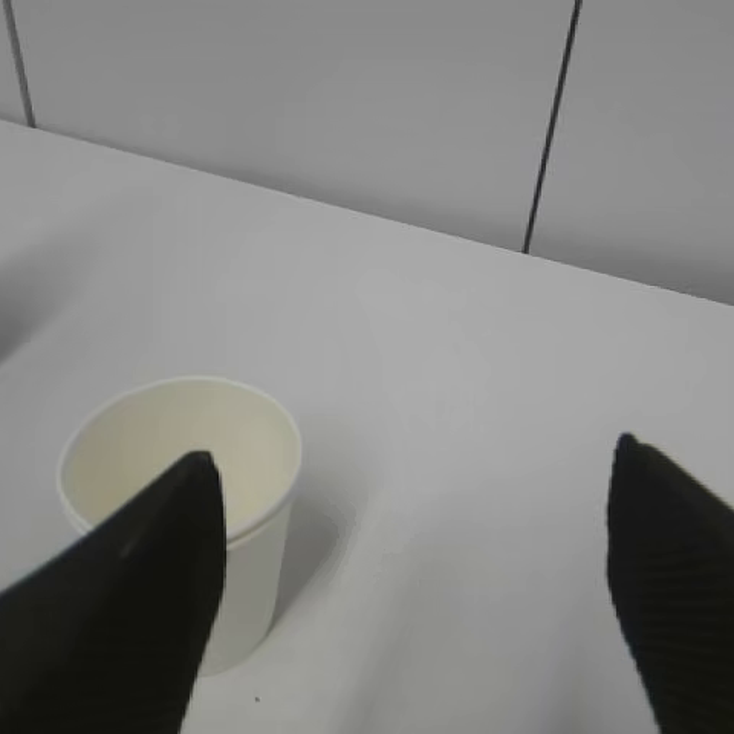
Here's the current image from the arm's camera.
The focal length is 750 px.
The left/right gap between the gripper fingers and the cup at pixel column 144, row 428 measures 91 millimetres to the left.
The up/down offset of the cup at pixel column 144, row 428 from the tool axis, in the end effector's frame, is 61 millimetres down.
